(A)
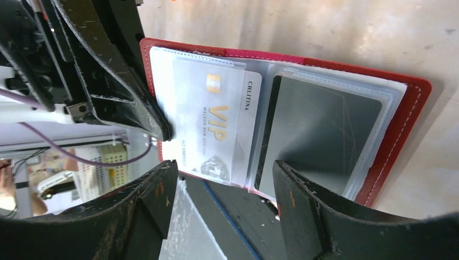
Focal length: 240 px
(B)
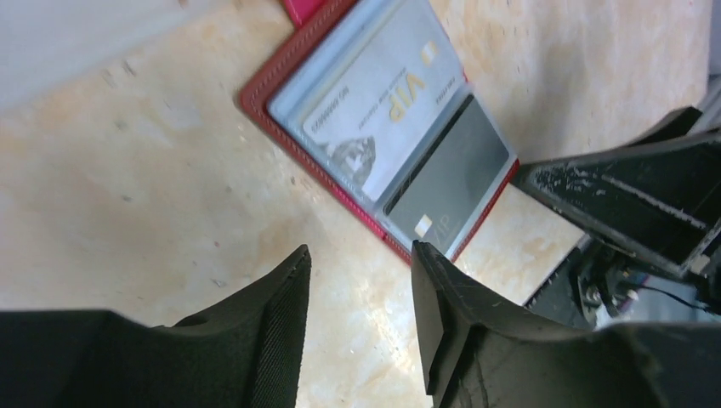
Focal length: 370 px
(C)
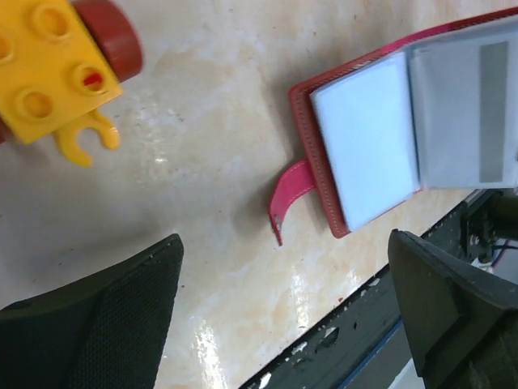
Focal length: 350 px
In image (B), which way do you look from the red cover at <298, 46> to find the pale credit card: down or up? down
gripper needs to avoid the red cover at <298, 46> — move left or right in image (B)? right
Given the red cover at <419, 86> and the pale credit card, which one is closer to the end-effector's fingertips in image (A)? the pale credit card
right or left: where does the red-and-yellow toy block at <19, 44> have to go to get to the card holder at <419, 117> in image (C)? right
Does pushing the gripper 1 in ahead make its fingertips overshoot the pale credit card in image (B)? no
